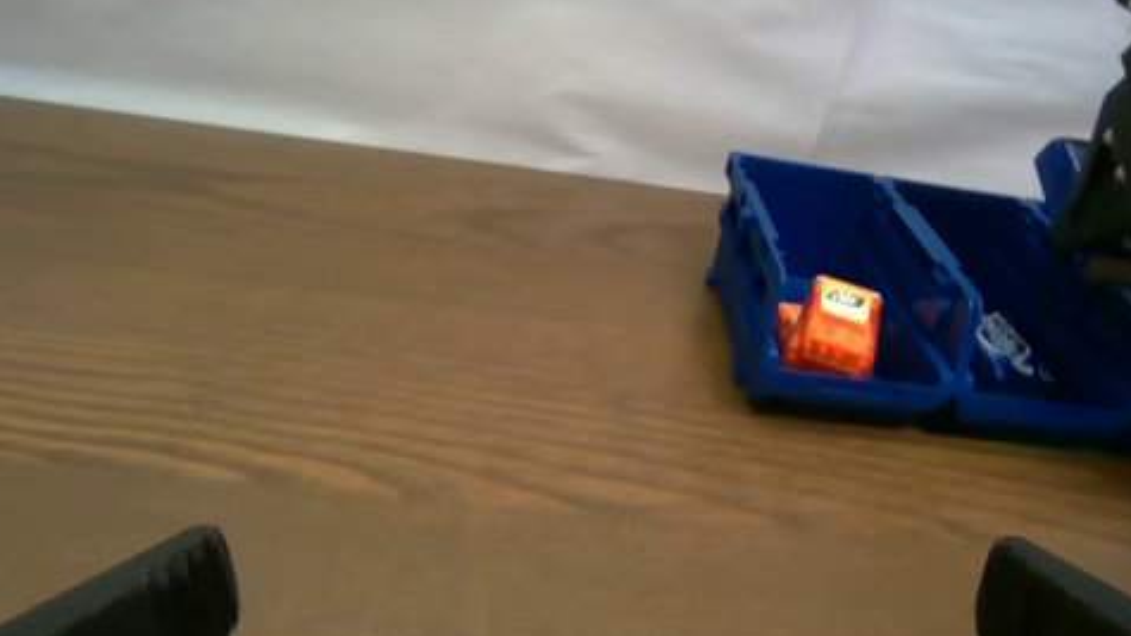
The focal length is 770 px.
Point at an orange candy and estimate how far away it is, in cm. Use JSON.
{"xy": [832, 344], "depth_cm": 38.5}
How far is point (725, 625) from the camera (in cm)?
28.7
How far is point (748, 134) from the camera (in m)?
0.595
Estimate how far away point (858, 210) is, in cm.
49.2
